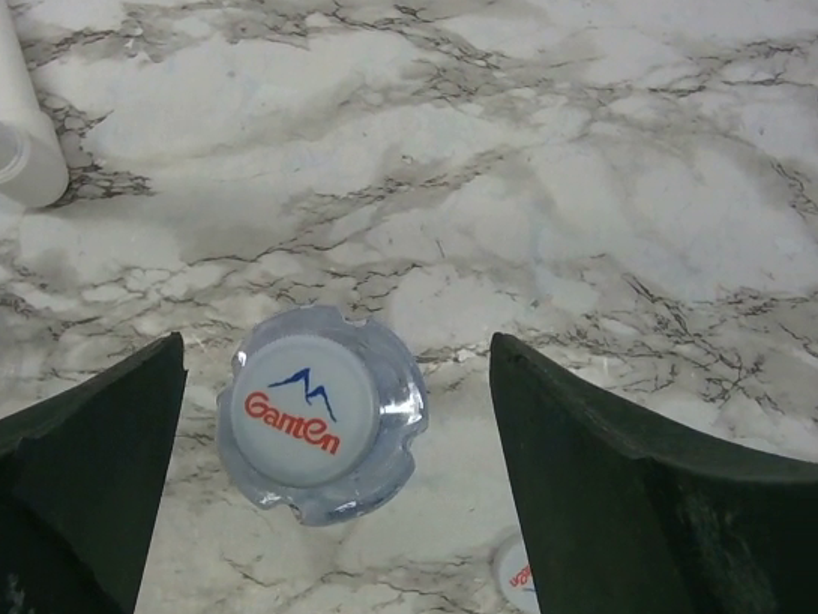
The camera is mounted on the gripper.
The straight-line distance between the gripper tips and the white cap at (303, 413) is 3.0 cm.
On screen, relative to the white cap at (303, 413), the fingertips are higher.
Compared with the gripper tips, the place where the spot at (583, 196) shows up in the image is higher.
